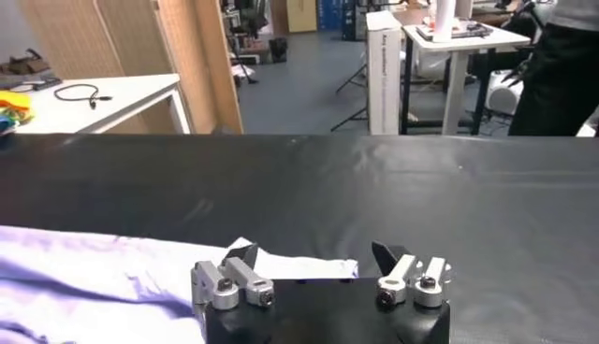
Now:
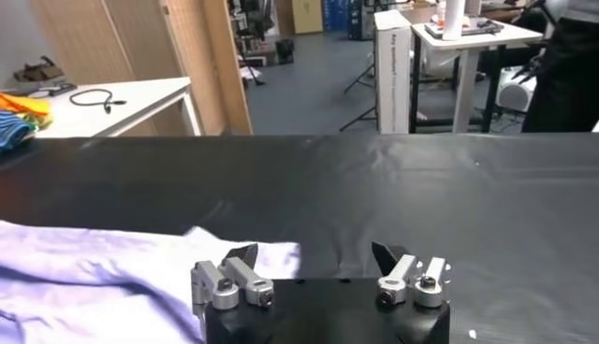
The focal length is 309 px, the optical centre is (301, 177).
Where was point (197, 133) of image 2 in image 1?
[187, 131]
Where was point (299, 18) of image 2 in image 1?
[293, 16]
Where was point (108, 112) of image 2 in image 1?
[93, 108]
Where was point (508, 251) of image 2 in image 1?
[489, 255]
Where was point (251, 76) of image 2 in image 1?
[243, 74]
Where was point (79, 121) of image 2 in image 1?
[62, 116]
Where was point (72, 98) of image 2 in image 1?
[57, 93]
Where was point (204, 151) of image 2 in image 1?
[191, 150]
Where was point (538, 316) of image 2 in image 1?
[516, 321]
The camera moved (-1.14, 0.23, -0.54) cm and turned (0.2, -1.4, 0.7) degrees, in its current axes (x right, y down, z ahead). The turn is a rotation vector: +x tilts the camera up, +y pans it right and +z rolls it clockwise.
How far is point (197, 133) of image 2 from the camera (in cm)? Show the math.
Same point in image 1: (187, 131)
Lens distortion: small
Without the rotation = (187, 131) rotated by (-0.2, 1.4, -0.7) degrees = (195, 134)
Parallax in x = 195 - 197 = -2 px, too small to triangulate
Estimated depth ≈ 137.3 cm
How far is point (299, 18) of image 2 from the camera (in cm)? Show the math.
Same point in image 1: (293, 16)
Lens distortion: small
Without the rotation = (293, 16) rotated by (-0.2, 1.4, -0.7) degrees = (299, 17)
Parallax in y = 17 - 18 = -1 px, too small to triangulate
Estimated depth ≈ 680.8 cm
